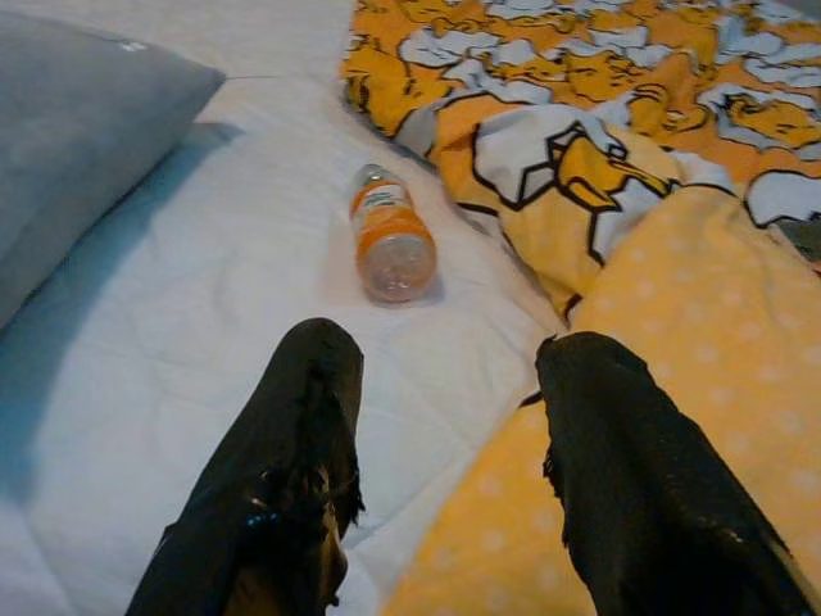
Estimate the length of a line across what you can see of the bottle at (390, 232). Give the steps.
Real size ~ 5.3 cm
Edge pixels: (355, 237), (427, 228)
Apparent size = sqrt((427 - 355)**2 + (237 - 228)**2) = 73 px
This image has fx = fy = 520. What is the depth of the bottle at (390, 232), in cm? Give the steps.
Distance = focal length * real size / apparent size = 520 * 5.3 / 73 = 37.8 cm
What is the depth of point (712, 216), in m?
0.373
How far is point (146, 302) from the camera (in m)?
0.374
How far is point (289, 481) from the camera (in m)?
0.062
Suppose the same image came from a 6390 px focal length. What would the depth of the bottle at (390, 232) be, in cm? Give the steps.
Distance = focal length * real size / apparent size = 6390 * 5.3 / 73 = 463.9 cm
